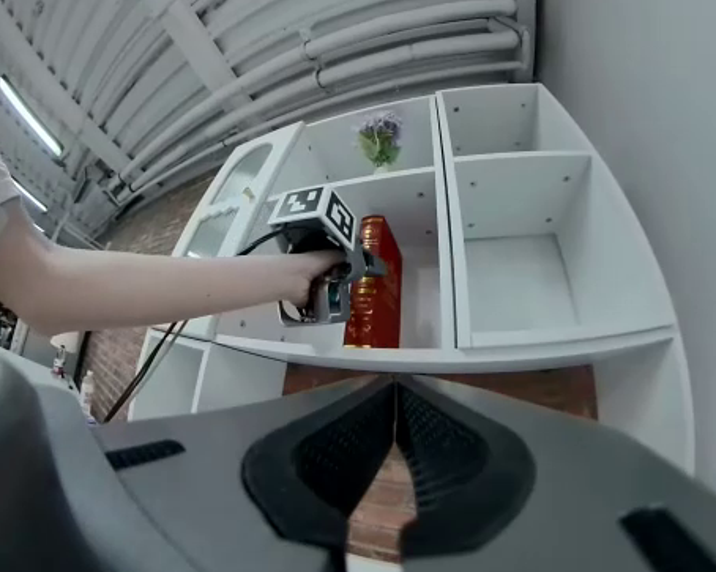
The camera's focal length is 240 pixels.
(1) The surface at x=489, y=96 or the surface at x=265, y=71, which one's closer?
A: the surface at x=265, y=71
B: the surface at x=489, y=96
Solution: B: the surface at x=489, y=96
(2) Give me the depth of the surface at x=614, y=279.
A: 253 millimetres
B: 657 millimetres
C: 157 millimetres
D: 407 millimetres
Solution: A: 253 millimetres
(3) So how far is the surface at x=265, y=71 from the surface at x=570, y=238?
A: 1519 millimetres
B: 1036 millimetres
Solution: A: 1519 millimetres
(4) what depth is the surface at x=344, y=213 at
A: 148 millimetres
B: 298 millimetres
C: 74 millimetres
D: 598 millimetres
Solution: B: 298 millimetres
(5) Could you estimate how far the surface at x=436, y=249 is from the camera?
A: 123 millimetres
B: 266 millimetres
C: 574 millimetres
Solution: C: 574 millimetres
